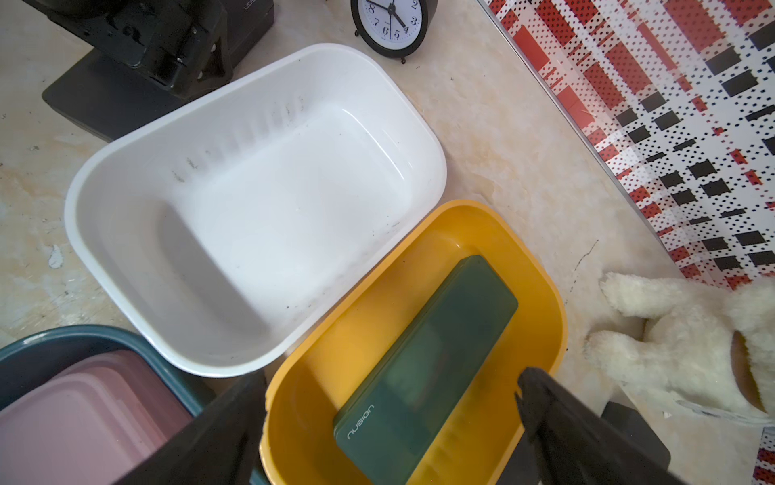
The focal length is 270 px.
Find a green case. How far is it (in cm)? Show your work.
Position in the image: (388, 421)
Edge pixels: (394, 344), (461, 396)
Span in the image = sqrt((461 - 394)**2 + (396 - 344)**2) = 85 px
True span ~ 7.4 cm
Depth = focal length * true span / span in the image = 270 * 7.4 / 85 = 23.5 cm
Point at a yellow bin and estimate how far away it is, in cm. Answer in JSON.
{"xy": [319, 378], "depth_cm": 23.1}
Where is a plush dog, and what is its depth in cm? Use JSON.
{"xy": [703, 356], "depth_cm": 25.1}
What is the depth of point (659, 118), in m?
0.378
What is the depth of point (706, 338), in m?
0.253
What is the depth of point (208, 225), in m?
0.231
